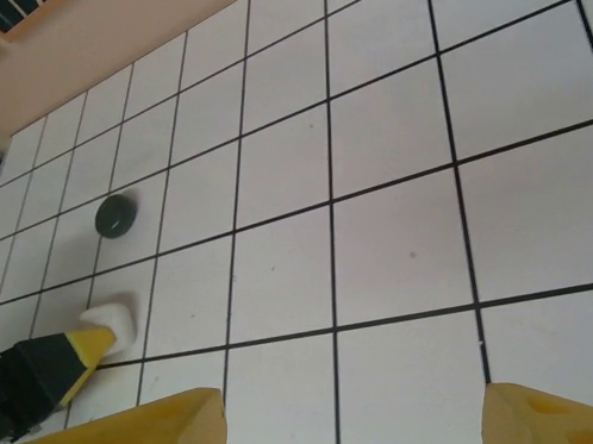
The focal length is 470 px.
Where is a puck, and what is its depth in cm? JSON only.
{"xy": [117, 214], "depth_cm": 49.0}
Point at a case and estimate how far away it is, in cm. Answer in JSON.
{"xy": [112, 319], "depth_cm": 43.9}
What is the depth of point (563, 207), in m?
0.276
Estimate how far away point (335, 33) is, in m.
0.433
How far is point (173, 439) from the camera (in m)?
0.069
